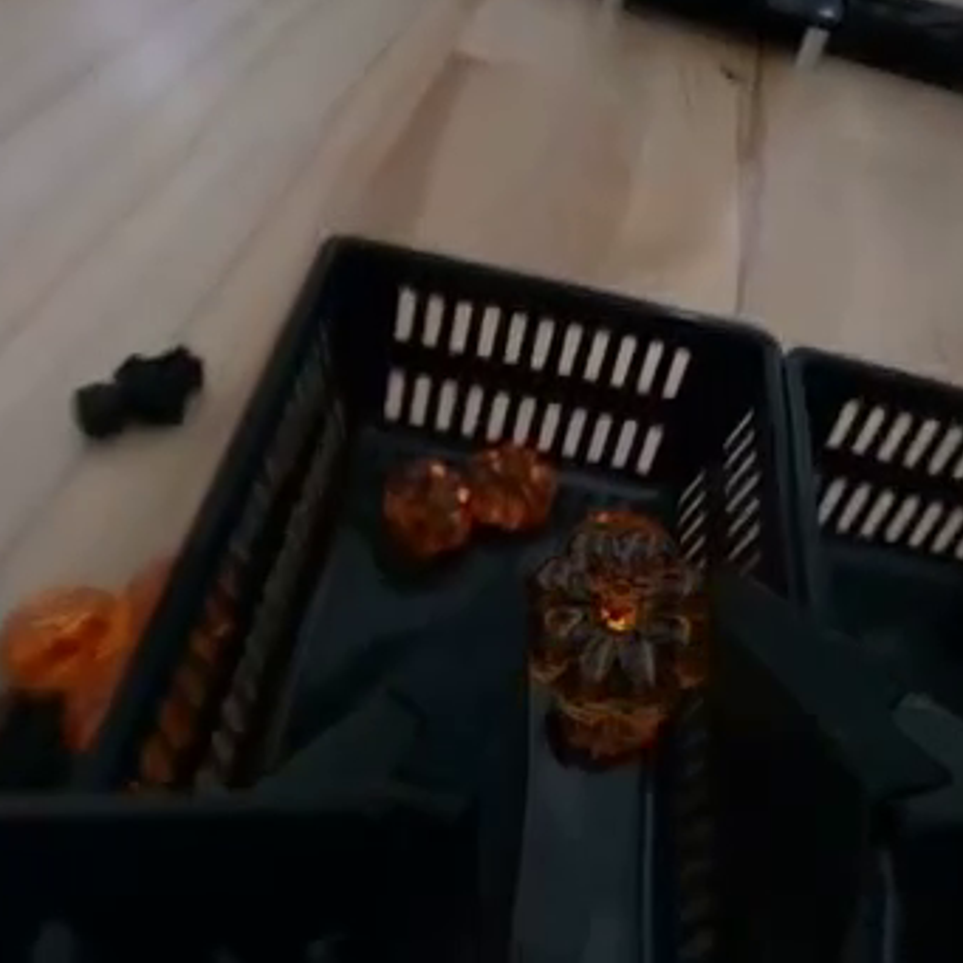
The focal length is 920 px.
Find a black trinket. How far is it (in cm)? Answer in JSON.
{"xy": [142, 391], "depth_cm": 23.7}
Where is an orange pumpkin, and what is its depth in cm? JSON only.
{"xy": [617, 633], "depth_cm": 10.6}
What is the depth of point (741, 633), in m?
0.087
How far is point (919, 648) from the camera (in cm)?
23.8
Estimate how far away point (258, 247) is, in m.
0.297
